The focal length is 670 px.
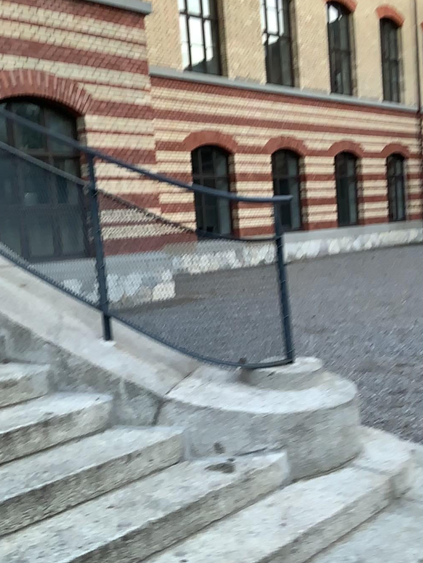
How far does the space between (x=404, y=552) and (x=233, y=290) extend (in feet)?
4.68

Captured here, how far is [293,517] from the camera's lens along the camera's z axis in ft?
8.83

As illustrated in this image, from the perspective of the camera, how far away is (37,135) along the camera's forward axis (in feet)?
12.1

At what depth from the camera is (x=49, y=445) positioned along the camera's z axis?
2832 mm

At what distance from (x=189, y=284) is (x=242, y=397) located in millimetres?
643

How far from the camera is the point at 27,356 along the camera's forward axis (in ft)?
11.1

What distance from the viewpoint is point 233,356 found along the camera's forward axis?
3399 millimetres

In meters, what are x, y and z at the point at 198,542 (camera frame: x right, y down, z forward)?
(-0.05, 0.97, 2.52)

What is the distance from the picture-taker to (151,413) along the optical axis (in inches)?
123

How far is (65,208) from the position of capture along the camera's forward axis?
3.64 metres

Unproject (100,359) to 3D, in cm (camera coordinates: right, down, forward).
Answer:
(-53, 38, 326)

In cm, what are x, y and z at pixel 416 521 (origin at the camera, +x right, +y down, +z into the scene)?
(88, 103, 288)

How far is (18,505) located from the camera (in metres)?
2.50

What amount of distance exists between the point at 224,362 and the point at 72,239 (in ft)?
3.45

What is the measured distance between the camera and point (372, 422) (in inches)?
179
